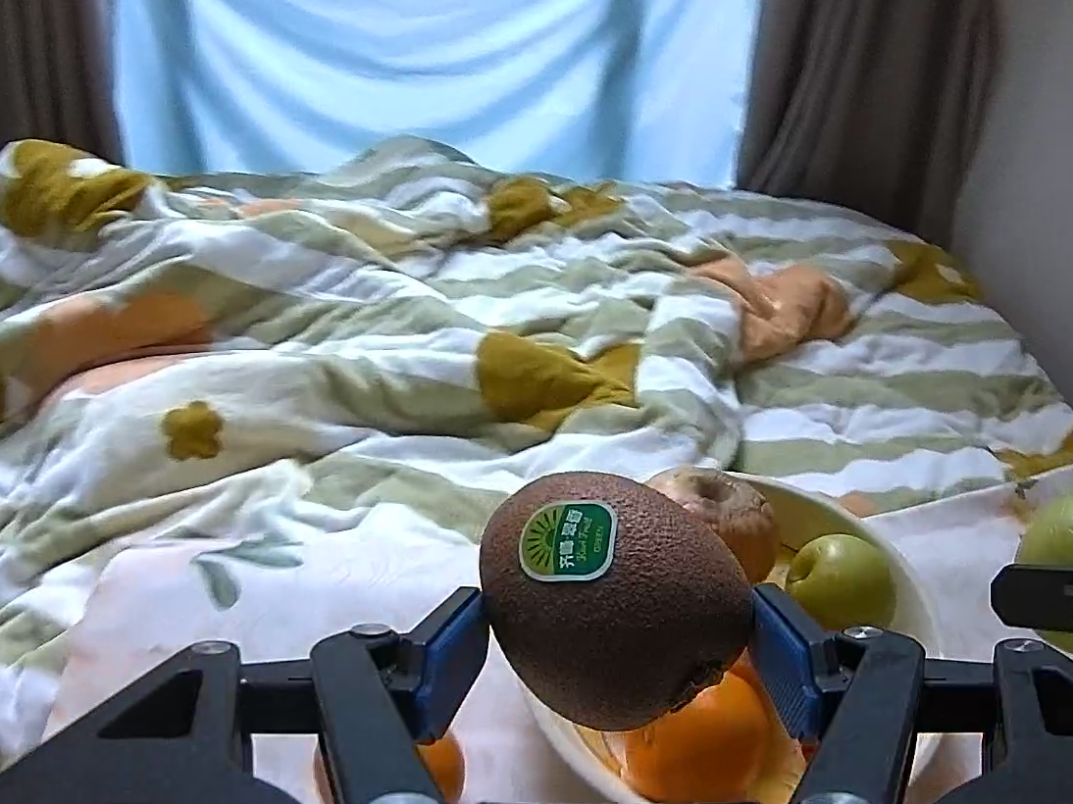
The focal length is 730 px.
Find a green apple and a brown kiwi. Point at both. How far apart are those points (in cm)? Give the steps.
Green apple: pixel (839, 576), depth: about 31.2 cm
Brown kiwi: pixel (647, 625), depth: about 12.4 cm
Offset in the image plane: about 9.8 cm
Depth offset = 31.2 - 12.4 = 18.8 cm
Straight-line distance = sqrt(offset in the image plane^2 + depth offset^2) = sqrt(9.8^2 + 18.8^2) = 21.2 cm
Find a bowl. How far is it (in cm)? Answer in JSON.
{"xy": [805, 514], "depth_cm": 37.6}
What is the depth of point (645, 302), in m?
0.906
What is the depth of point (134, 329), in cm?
70.4
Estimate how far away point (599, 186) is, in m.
1.199
